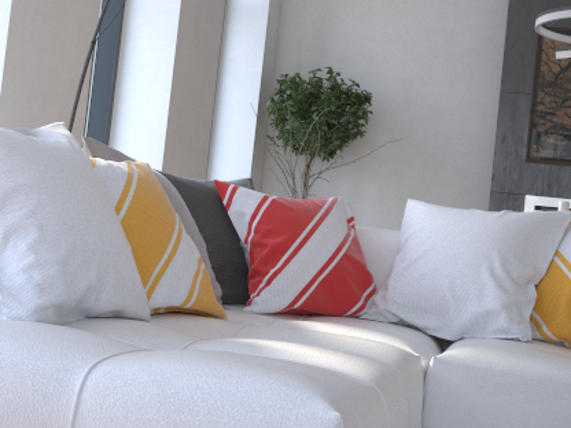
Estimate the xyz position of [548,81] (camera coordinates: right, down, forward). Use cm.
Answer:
(188, -96, 898)

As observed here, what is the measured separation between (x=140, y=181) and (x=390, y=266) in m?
1.26

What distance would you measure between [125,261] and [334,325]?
2.73 ft

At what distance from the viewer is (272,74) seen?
31.7 feet

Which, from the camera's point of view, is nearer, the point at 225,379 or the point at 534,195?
the point at 225,379

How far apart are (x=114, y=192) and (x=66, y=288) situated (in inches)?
20.6

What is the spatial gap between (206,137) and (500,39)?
2.74 metres

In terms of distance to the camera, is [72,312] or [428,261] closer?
[72,312]

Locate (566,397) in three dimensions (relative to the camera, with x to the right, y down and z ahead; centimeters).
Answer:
(66, 43, 300)

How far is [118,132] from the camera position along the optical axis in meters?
7.04

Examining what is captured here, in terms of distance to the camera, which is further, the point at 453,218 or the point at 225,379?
the point at 453,218

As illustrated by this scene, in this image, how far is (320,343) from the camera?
8.94 feet

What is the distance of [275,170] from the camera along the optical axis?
31.7 ft

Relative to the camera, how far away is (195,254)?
301cm

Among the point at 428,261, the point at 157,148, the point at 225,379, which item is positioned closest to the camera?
the point at 225,379

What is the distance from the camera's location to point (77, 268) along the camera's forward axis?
7.92 feet

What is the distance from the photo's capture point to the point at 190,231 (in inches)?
131

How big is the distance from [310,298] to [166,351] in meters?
1.65

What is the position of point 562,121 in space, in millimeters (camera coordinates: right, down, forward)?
(1964, -669, 8958)

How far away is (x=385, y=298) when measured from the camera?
12.4 ft

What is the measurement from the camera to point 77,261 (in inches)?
95.1

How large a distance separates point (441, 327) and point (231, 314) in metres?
0.74

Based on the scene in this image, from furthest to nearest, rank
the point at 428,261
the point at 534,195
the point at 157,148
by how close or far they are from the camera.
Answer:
the point at 534,195 > the point at 157,148 > the point at 428,261
